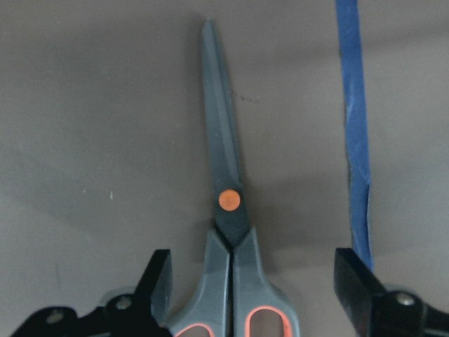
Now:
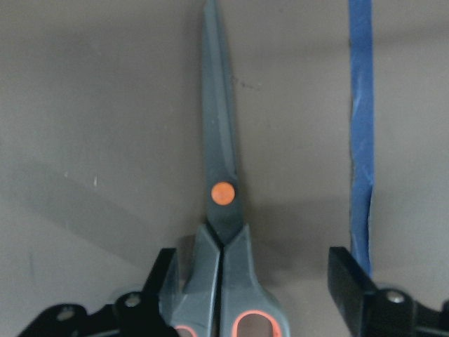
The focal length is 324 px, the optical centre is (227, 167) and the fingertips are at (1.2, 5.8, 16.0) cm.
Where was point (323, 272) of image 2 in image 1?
[327, 266]
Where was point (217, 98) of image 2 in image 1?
[219, 113]
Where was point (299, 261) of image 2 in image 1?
[304, 257]
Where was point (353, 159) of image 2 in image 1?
[349, 161]
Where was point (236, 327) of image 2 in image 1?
[249, 322]
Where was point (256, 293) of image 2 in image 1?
[265, 290]
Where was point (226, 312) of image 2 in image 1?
[238, 308]
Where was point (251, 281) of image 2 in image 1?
[260, 279]
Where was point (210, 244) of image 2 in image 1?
[220, 247]
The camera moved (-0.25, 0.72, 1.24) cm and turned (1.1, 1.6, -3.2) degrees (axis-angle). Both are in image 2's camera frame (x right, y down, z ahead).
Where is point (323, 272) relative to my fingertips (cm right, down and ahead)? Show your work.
Same point in image 1: (327, 266)
Lens distortion: small
With the camera's turn undone = (327, 266) rotated by (-1.1, -1.6, 3.2) degrees = (312, 277)
Shift in x = 312 - 323 = -11 px
Pixels from centre = 312 - 227 = 85 px
Depth = (focal length × move right - pixels from centre × move ahead) / shift = (324 × (-0.25) - 85 × 1.24) / (-11) = (-81 - 105.4) / (-11) = -186.4 / (-11) = 16.9 cm
Right of the camera = (x - centre x) × depth / focal length = (323 - 227) × 16.9 / 324 = 5.0 cm
Down from the camera = (y - centre y) × depth / focal length = (272 - 167) × 16.9 / 324 = 5.5 cm
Offset = (right, down, depth) - fingertips = (5.0, 5.5, 16.9) - (1.2, 5.8, 16.0) = (3.8, -0.3, 0.9) cm
Between the fingers? maybe
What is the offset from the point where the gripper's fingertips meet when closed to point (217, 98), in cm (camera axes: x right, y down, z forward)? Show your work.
Same point in image 1: (219, 113)
Lens distortion: small
With the camera's turn undone = (219, 113) rotated by (-1.1, -1.6, 3.2) degrees = (213, 119)
Shift in y = 119 - 98 = 21 px
Pixels from centre = 119 - 167 = -48 px
Depth = (focal length × move down - pixels from centre × move ahead) / shift = (324 × 0.72 - (-48) × 1.24) / 21 = (233.28 - (-59.52)) / 21 = 292.8 / 21 = 13.9 cm
Right of the camera = (x - centre x) × depth / focal length = (217 - 227) × 13.9 / 324 = -0.4 cm
Down from the camera = (y - centre y) × depth / focal length = (98 - 167) × 13.9 / 324 = -3.0 cm
Offset = (right, down, depth) - fingertips = (-0.4, -3.0, 13.9) - (1.2, 5.8, 16.0) = (-1.6, -8.8, -2.1) cm
Between the fingers? no
